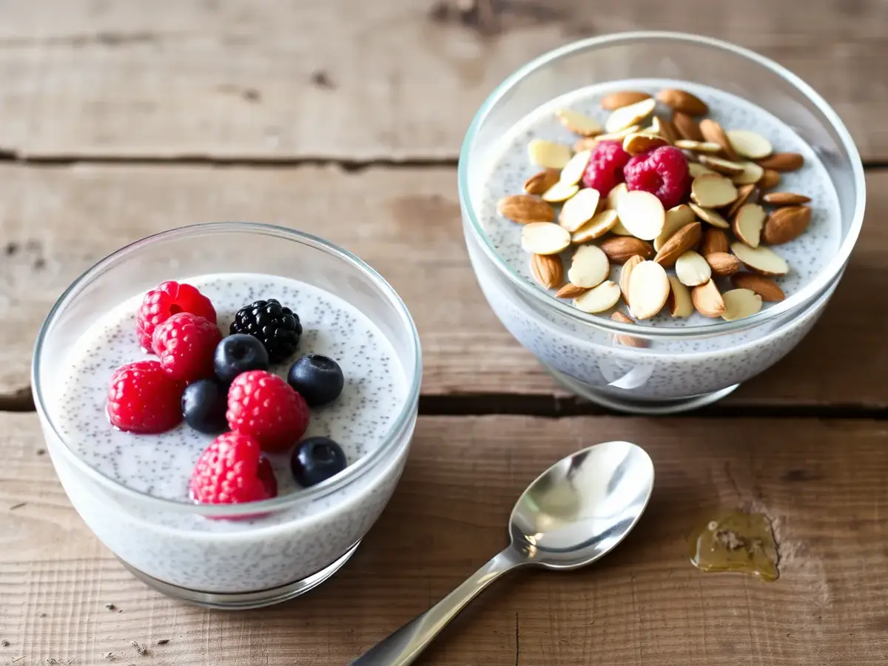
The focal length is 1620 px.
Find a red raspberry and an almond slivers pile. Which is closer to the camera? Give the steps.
Red raspberry: pixel (231, 472), depth ≈ 40.7 cm
Almond slivers pile: pixel (652, 230), depth ≈ 48.3 cm
Compare the depths: 40.7 < 48.3
Closer: red raspberry
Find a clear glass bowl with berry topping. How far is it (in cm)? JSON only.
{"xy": [657, 213], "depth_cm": 48.4}
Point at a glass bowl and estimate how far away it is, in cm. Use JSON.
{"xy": [653, 348], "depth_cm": 46.6}
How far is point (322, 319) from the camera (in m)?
0.47
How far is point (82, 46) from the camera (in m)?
0.60
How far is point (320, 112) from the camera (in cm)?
58.1
